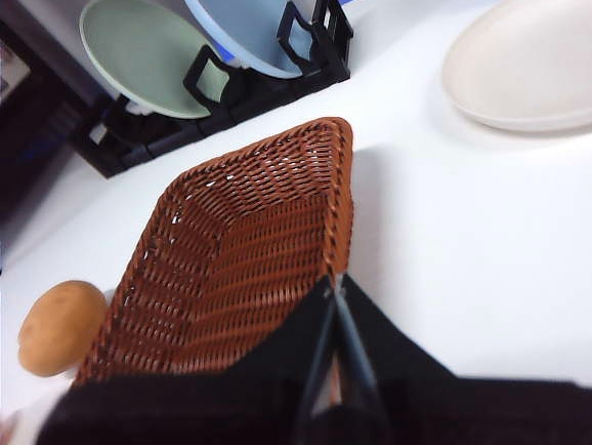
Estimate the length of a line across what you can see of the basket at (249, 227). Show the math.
True size ≈ 25.2 cm
Edges: (75, 382), (350, 147)
Apparent size = √((350 − 75)² + (382 − 147)²) = 362 px
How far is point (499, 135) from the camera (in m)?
0.377
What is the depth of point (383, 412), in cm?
7.1
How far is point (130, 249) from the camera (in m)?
0.533
